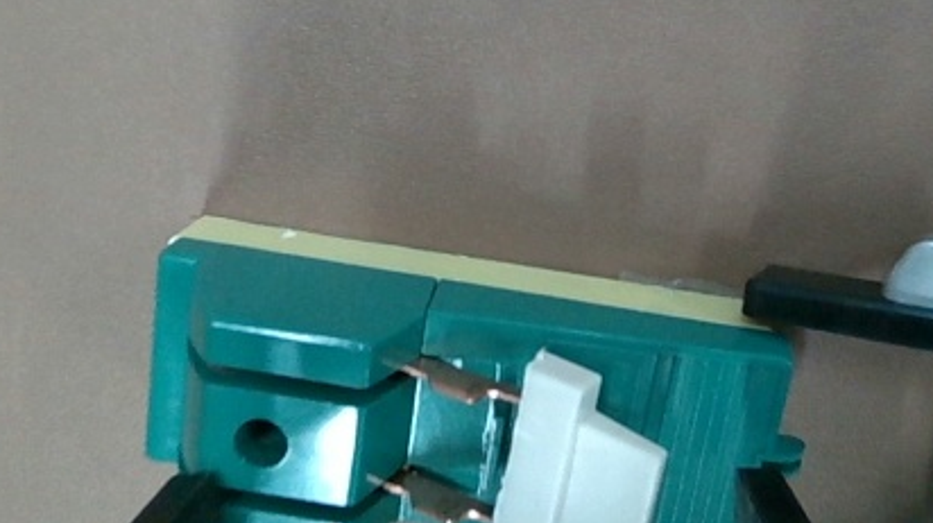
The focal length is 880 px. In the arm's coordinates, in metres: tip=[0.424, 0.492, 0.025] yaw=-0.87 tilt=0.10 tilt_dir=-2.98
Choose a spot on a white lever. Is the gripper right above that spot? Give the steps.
White lever: at (565, 506)
Where the gripper would land: (479, 485)
Gap right in the picture ≈ 0.016 m
Gap up in the picture ≈ 0.008 m (measured parallel to the ground, though from here the point appears below the landing spot)
Picture right, in the arm's axes = (cos(yaw), sin(yaw)) = (cos(-0.87), sin(-0.87)) = (0.645, -0.764)
Picture up, in the arm's axes = (-sin(yaw), cos(yaw)) = (0.764, 0.645)
Move = gap right * picture right + gap up * picture up = 0.016 * (0.645, -0.764) + 0.008 * (0.764, 0.645) = (0.016, -0.007) m
Goal = tip + move = (0.424, 0.492) + (0.016, -0.007) = (0.440, 0.485) m
Length of the move = sqrt(0.016^2 + (-0.007)^2) = 0.017 m
Lined up (within 0.02 m)? 0.017 < 0.02, so yes
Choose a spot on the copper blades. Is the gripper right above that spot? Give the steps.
Copper blades: at (451, 383)
Where the gripper would land: (479, 485)
Gap right in the picture ≈ -0.003 m
Gap up in the picture ≈ 0.026 m
Picture right, in the arm's axes = (cos(yaw), sin(yaw)) = (cos(-0.87), sin(-0.87)) = (0.645, -0.764)
Picture up, in the arm's axes = (-sin(yaw), cos(yaw)) = (0.764, 0.645)
Move = gap right * picture right + gap up * picture up = -0.003 * (0.645, -0.764) + 0.026 * (0.764, 0.645) = (0.018, 0.019) m
Goal = tip + move = (0.424, 0.492) + (0.018, 0.019) = (0.442, 0.511) m
Length of the move = sqrt(0.018^2 + 0.019^2) = 0.026 m
Lined up (within 0.02 m)? 0.026 >= 0.02, so no
